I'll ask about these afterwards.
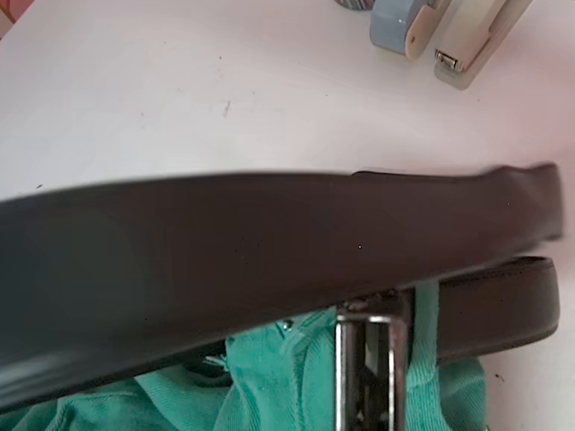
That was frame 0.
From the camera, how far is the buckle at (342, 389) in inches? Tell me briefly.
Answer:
4.1 in from the camera.
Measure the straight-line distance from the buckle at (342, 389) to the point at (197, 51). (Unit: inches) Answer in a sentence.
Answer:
It's about 18.5 in.
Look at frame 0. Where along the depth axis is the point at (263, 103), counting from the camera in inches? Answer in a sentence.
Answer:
The point at (263, 103) sits about 18.6 in away.
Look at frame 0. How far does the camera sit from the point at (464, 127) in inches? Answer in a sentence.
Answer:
The camera is 15.1 in from the point at (464, 127).
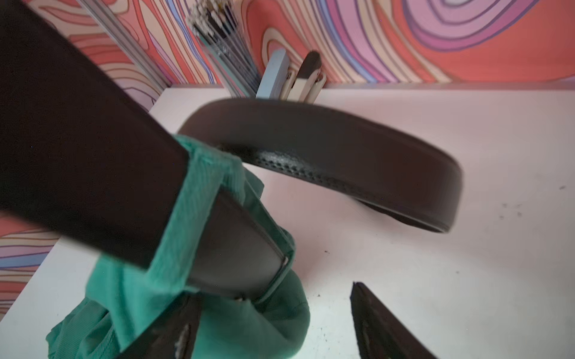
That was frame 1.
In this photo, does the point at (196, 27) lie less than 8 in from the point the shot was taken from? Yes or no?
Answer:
No
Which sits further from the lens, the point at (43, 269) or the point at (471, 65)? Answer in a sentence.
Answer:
The point at (43, 269) is the more distant one.
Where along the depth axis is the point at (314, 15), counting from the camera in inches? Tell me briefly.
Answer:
About 14.3 in from the camera.
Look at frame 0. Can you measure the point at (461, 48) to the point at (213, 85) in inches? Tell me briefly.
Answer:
Roughly 9.4 in in a straight line.
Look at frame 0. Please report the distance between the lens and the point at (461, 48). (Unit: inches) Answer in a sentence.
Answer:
The camera is 14.8 in from the point at (461, 48).
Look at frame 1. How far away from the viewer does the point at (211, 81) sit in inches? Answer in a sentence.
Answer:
That's 23.6 in.
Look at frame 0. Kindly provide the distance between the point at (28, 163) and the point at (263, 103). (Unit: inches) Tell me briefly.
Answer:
Just about 9.3 in.
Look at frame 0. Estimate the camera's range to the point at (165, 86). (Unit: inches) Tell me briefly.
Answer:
20.6 in or so.
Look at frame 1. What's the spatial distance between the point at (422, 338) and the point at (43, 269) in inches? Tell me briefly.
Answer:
Roughly 28.8 in in a straight line.
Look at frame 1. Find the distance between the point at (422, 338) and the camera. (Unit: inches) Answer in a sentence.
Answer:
It's about 8.5 in away.
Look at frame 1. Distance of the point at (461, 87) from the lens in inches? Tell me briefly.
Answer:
13.2 in.
